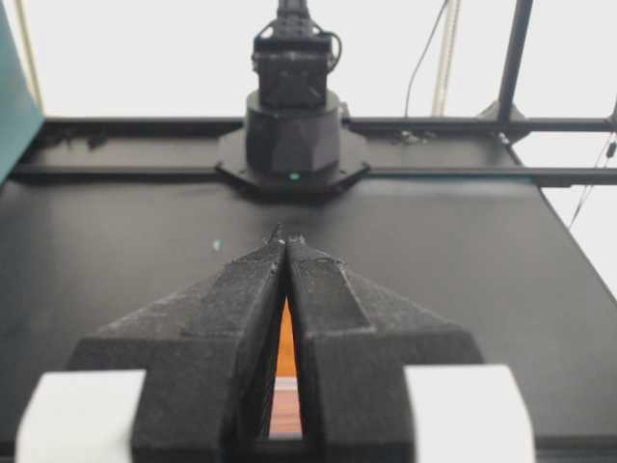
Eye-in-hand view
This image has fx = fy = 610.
**Question:** Of the two, point (27, 173) and point (145, 269), which is closest to the camera?
**Answer:** The nearer one is point (145, 269).

**Question:** From the camera's point of view, which is nearer: point (320, 301) or point (189, 123)?
**Answer:** The closer one is point (320, 301).

**Question:** how far apart point (559, 178) and point (189, 123)
**Answer:** 500 millimeters or so.

**Question:** whats closer to the camera point (48, 252) or point (559, 178)
**Answer:** That's point (48, 252).

